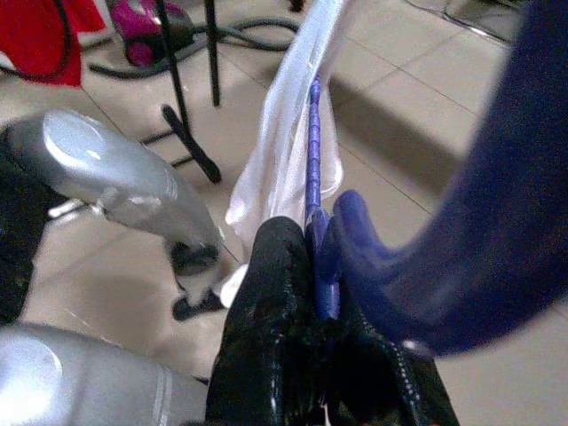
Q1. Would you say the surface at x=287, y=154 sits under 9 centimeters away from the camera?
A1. no

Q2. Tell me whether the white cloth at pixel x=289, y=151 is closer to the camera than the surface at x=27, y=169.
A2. yes

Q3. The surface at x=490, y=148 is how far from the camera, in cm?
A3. 4.8

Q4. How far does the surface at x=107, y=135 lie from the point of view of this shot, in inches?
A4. 15.7

